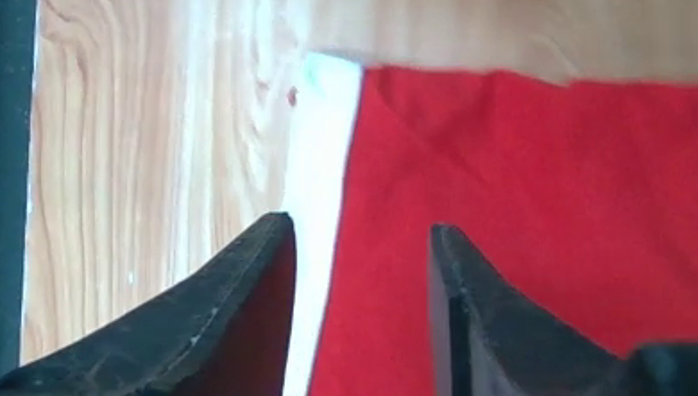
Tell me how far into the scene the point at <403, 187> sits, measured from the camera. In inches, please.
9.9

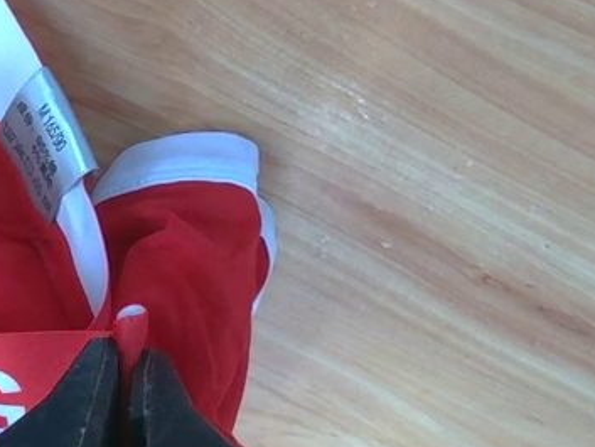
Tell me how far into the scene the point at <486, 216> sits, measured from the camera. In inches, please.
9.4

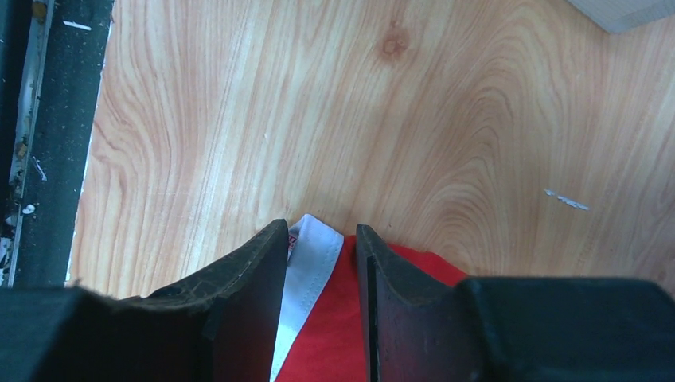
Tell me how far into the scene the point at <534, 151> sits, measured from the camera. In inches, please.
5.9

